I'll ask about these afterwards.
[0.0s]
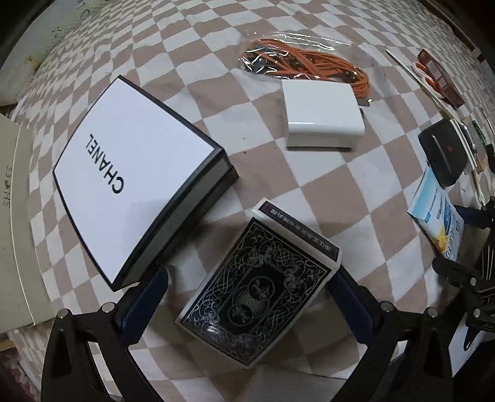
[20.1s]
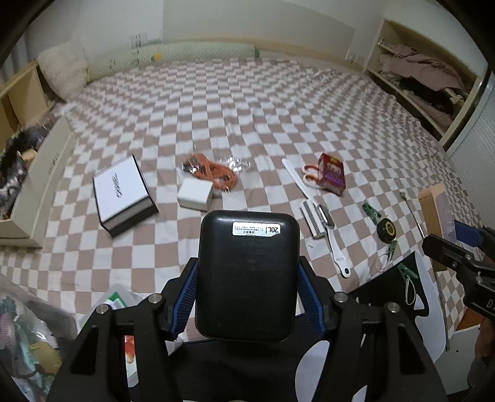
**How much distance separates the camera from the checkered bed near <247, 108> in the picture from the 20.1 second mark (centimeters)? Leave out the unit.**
47.5

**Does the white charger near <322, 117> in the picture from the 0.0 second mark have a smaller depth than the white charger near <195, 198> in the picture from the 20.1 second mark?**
Yes.

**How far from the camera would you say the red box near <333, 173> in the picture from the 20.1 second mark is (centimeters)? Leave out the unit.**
34.7

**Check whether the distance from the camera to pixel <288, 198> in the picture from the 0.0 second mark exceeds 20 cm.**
No.

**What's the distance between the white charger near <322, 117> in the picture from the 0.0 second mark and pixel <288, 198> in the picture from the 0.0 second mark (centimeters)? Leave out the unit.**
4.8

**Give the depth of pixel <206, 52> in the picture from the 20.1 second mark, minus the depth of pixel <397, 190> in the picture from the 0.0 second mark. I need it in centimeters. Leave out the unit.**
55.9

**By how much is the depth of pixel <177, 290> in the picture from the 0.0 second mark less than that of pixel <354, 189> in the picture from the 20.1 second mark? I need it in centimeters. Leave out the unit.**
26.3

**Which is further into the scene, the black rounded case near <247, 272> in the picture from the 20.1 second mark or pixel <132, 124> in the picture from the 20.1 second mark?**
pixel <132, 124> in the picture from the 20.1 second mark

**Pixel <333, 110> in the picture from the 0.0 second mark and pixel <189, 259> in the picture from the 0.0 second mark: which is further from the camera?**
pixel <189, 259> in the picture from the 0.0 second mark

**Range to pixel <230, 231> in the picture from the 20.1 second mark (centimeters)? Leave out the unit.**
10.3

